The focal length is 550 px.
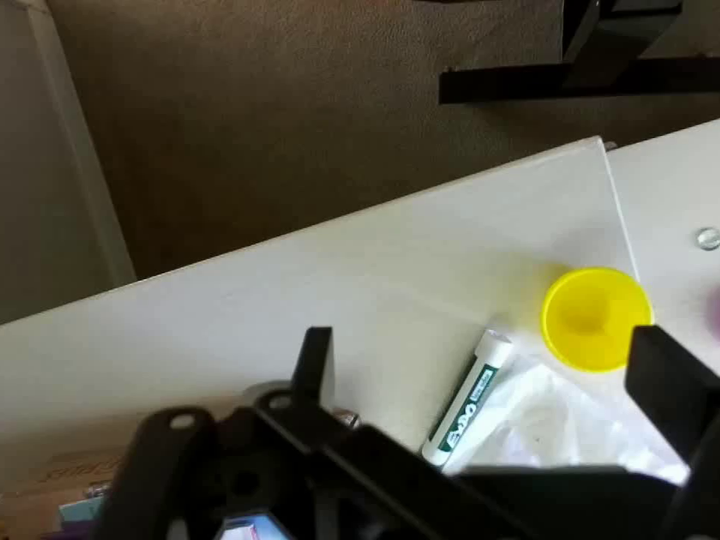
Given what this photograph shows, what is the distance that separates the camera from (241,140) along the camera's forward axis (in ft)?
4.721

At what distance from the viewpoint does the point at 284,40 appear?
137.2 centimetres

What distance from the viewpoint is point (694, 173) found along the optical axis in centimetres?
47.9

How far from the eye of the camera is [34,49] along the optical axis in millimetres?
1364

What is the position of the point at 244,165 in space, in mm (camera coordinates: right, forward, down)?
(-301, 1448, -273)

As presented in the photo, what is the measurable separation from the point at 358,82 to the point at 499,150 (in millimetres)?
380

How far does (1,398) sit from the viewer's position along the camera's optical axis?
436mm

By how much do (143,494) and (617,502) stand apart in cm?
7.6

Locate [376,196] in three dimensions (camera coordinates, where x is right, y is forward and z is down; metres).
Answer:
(0.043, 1.387, -0.186)

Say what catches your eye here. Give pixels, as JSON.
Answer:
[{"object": "clear bead", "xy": [709, 238]}]

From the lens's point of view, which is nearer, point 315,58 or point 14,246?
point 14,246

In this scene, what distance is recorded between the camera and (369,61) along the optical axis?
133.8 cm

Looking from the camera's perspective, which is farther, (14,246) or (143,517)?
(14,246)

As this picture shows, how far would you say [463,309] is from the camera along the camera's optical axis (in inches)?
13.57

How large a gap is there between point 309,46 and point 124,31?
50.7cm

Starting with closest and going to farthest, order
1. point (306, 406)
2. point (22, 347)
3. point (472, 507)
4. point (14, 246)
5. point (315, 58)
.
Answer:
point (472, 507)
point (306, 406)
point (22, 347)
point (14, 246)
point (315, 58)

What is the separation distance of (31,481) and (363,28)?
120.9cm

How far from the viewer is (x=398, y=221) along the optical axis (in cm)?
34.5
